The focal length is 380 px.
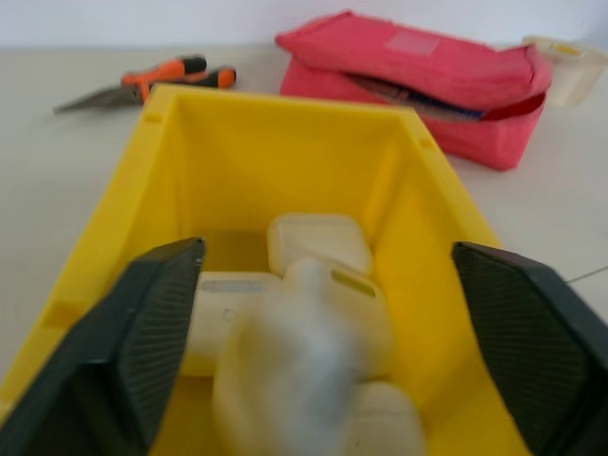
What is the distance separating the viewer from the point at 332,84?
1.122 feet

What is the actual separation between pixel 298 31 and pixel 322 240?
0.251 meters

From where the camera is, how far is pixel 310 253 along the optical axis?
0.591 ft

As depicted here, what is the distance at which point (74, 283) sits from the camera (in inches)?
3.67

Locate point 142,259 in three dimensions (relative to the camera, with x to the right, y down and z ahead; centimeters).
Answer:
(-3.3, 0.6, 7.6)

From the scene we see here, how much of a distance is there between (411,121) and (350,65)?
0.168 m

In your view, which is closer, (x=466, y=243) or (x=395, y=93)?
(x=466, y=243)

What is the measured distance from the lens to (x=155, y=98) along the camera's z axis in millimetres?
163

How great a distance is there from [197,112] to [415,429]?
0.513 feet

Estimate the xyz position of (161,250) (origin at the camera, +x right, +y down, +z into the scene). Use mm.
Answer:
(-34, 5, 90)

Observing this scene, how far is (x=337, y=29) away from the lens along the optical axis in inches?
14.15

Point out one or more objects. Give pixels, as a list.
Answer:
- yellow bin (284, 161)

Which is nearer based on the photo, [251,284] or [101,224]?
[101,224]

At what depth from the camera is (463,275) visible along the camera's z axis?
97 millimetres

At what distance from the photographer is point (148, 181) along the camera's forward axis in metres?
0.128

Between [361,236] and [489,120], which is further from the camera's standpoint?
[489,120]

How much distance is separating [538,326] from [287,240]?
0.129 meters

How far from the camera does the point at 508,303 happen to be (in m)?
0.075
